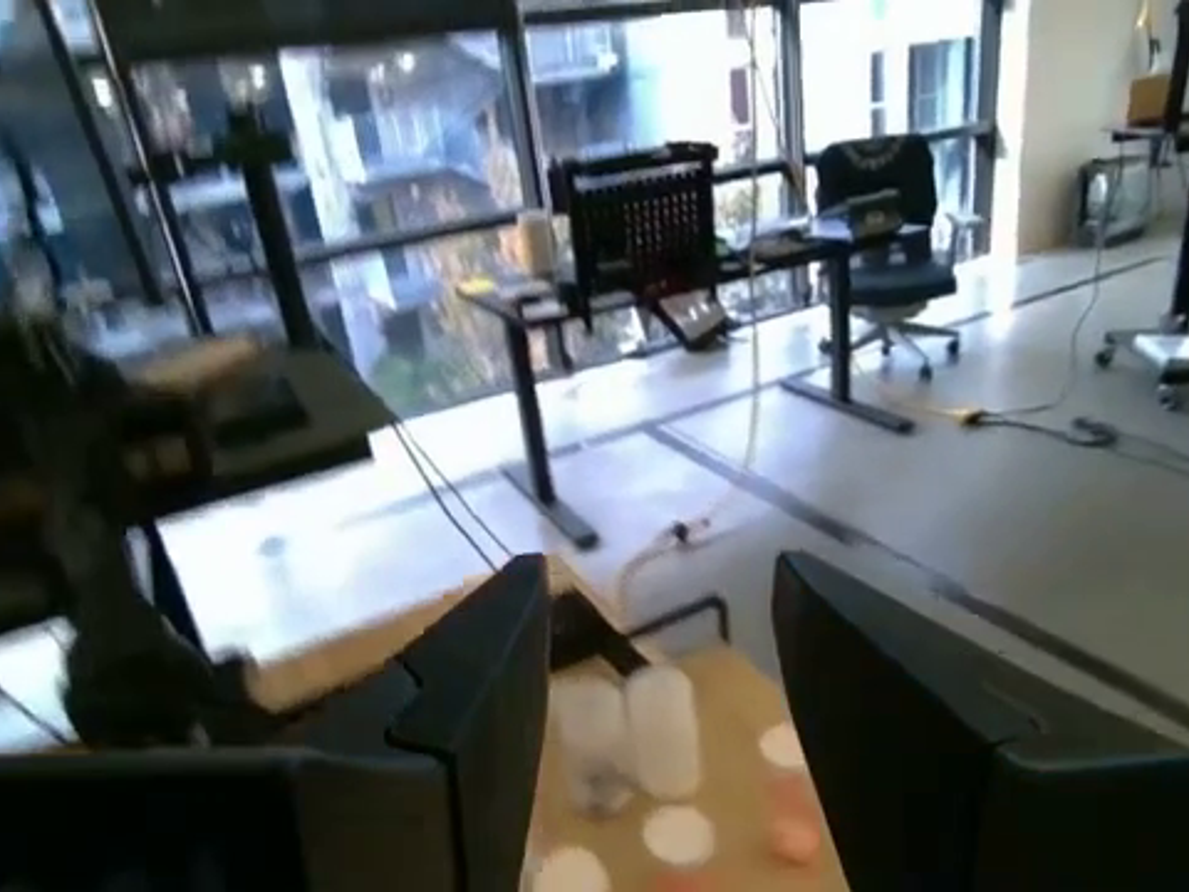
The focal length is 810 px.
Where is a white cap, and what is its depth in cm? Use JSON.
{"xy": [677, 831], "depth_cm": 31.4}
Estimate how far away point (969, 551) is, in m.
2.299
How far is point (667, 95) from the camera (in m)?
3.885
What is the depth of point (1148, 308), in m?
3.787
